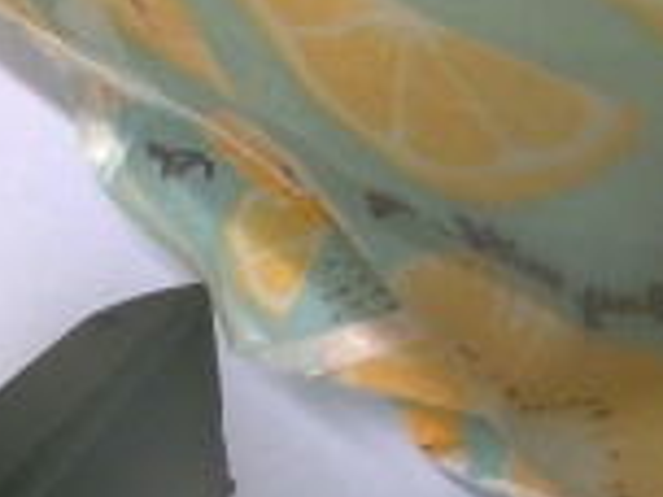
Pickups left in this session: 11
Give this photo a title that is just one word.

Citrus

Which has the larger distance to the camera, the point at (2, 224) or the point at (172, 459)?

the point at (2, 224)

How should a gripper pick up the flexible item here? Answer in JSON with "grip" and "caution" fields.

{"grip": "pinch a loose fold or edge gently", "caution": "it is thin and flexible, so avoid tearing or snagging it"}

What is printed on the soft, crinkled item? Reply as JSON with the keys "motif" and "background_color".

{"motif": "citrus slices with dark script lettering", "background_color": "pale green-blue"}

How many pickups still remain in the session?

11 pickups

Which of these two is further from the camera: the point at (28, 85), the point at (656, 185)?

the point at (28, 85)

